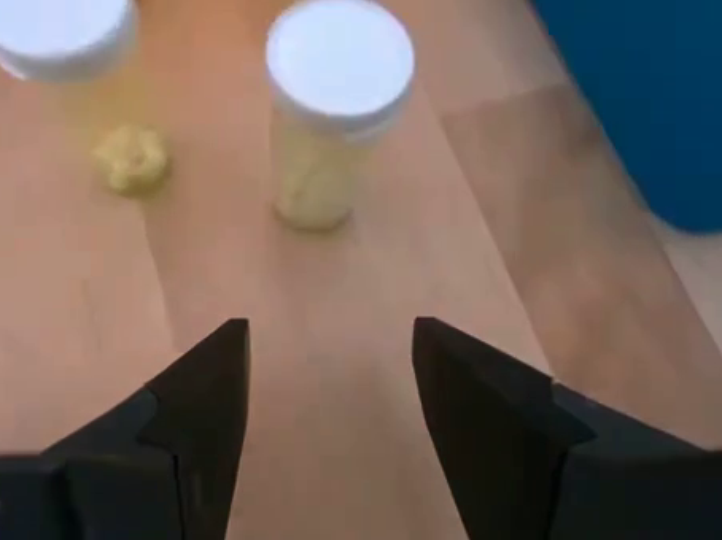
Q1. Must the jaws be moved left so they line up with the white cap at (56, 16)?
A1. yes

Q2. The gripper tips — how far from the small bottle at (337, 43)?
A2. Approximately 5.9 centimetres.

